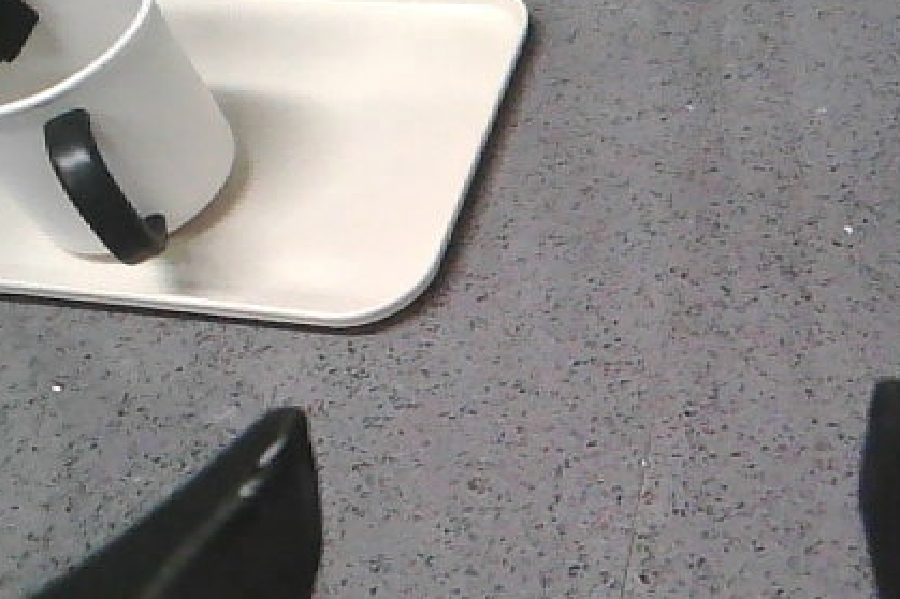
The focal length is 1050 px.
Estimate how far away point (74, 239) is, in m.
0.431
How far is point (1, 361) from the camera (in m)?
0.412
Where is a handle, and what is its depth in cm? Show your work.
Pixel: (136, 237)
Edge pixels: (52, 121), (151, 256)
Size in the image = √((151 - 52)² + (256 - 121)²) = 167 px
True size ≈ 5.8 cm
Distance = focal length · true size / size in the image = 1050 · 5.8 / 167 = 36.5 cm
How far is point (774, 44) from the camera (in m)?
0.506
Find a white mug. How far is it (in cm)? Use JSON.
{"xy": [97, 125], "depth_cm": 38.9}
